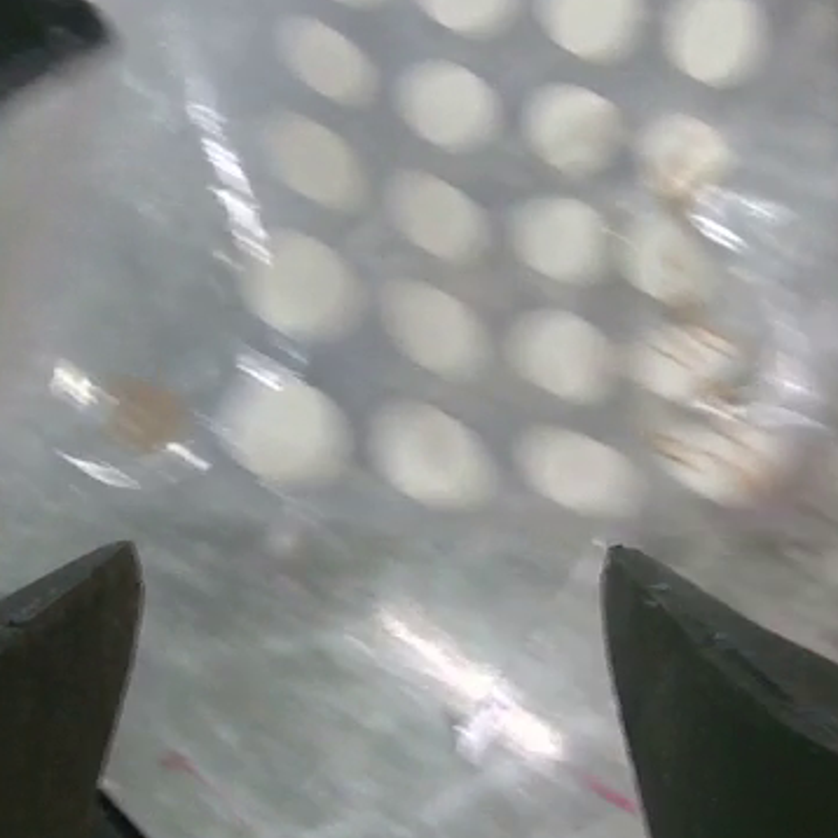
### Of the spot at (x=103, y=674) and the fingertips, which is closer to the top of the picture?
The fingertips are nearer the top of the picture than the spot at (x=103, y=674).

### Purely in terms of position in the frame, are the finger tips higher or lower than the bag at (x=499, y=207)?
In the frame, the finger tips appear lower than the bag at (x=499, y=207).

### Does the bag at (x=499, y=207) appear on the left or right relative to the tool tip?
I'm going with right.

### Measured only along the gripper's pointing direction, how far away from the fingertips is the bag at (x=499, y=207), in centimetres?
About 20.8 centimetres, forward only.

